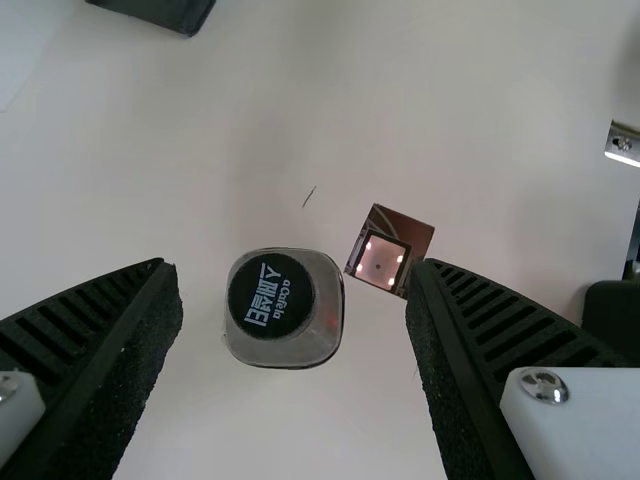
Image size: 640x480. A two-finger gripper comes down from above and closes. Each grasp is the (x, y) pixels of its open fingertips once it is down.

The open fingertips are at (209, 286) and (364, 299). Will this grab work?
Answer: Yes

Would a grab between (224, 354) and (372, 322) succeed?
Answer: No

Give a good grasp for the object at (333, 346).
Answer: [[213, 284], [356, 338]]

